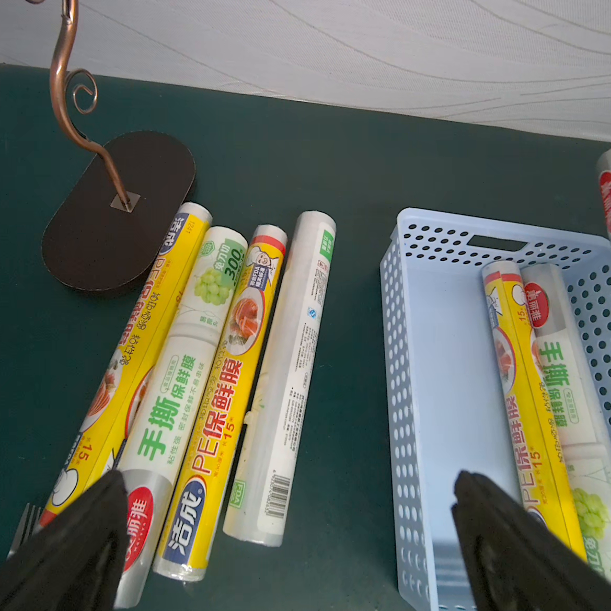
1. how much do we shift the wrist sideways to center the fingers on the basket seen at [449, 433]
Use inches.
6.1 in right
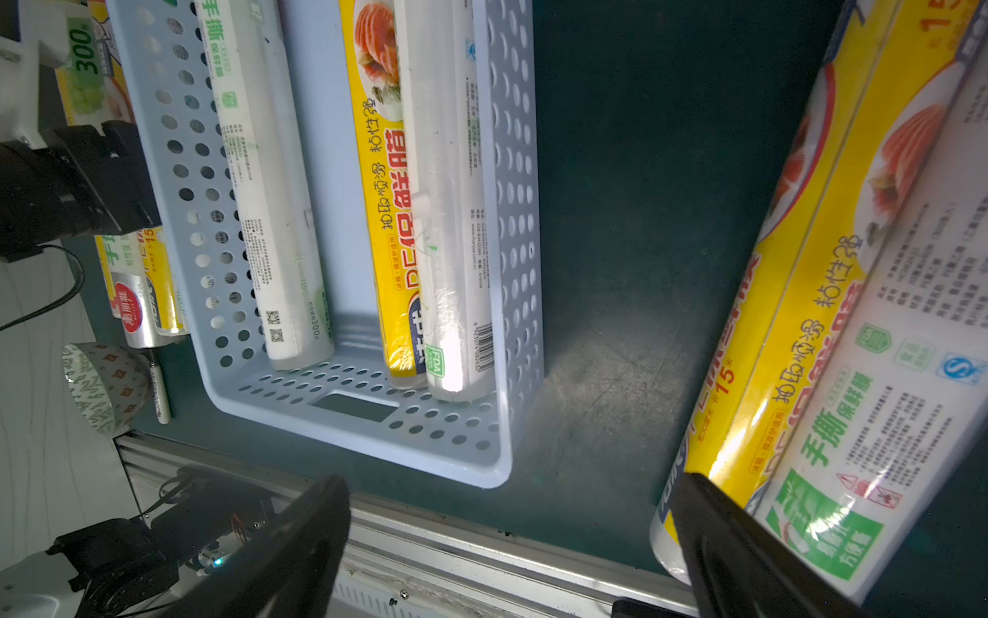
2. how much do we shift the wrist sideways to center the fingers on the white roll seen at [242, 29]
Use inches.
6.8 in left
